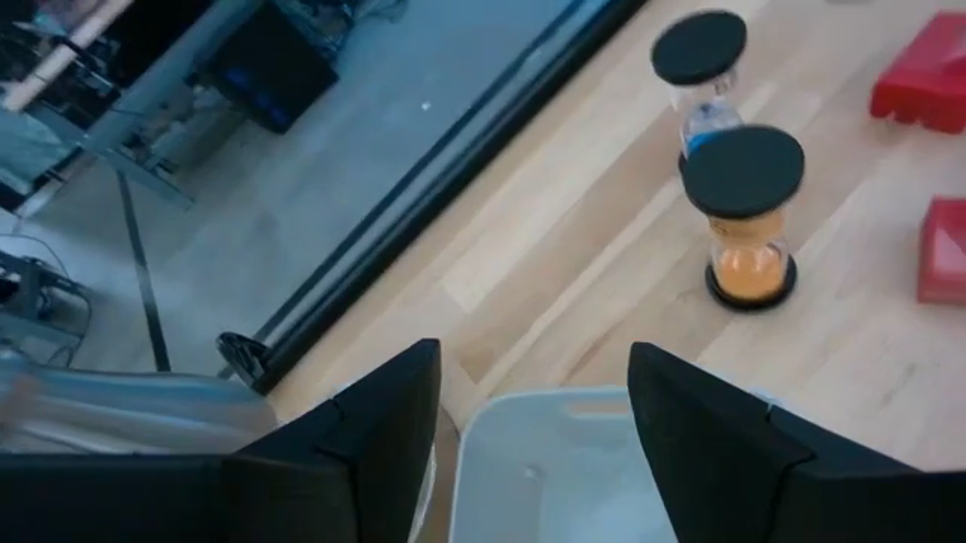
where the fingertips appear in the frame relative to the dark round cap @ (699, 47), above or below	below
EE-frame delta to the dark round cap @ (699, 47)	9.8cm right; 8.1cm up; 17.7cm forward
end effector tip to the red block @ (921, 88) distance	29.2cm
